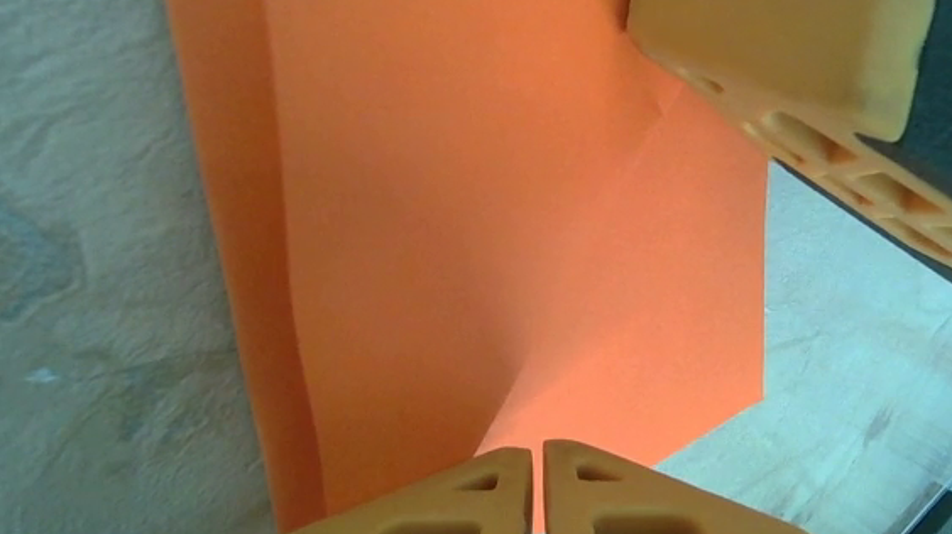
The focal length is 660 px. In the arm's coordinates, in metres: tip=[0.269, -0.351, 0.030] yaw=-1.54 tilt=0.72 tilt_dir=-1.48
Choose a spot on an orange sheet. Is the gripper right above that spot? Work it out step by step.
Orange sheet: pixel (491, 227)
Where the gripper would land: (481, 427)
Error right in the picture ≈ 0.002 m
Error up in the picture ≈ 0.034 m
Picture right, in the arm's axes = (cos(yaw), sin(yaw)) = (cos(-1.54), sin(-1.54)) = (0.031, -1.000)
Picture up, in the arm's axes = (-sin(yaw), cos(yaw)) = (1.000, 0.031)
Move = error right × picture right + error up × picture up = 0.002 × (0.031, -1.000) + 0.034 × (1.000, 0.031) = (0.034, -0.001) m
Goal = tip + move = (0.269, -0.351) + (0.034, -0.001) = (0.303, -0.352) m
Distance to move = √(0.034² + (-0.001)²) = 0.034 m
Lined up (within 0.02 m)? 0.034 ≥ 0.02, so no
